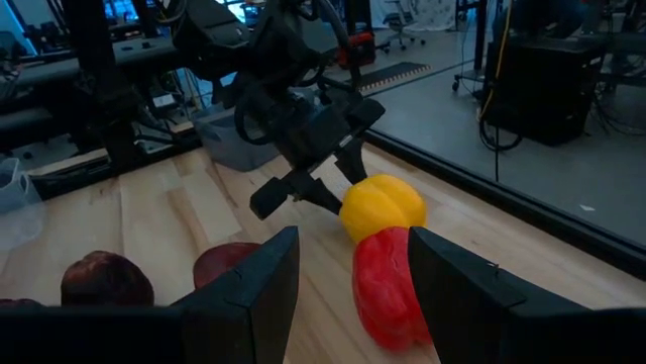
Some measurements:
depth to pixel (x=607, y=28)	2100 millimeters
pixel (x=253, y=216) vs pixel (x=273, y=23) closest	pixel (x=273, y=23)
pixel (x=136, y=295) compared to pixel (x=524, y=143), nearer	pixel (x=136, y=295)
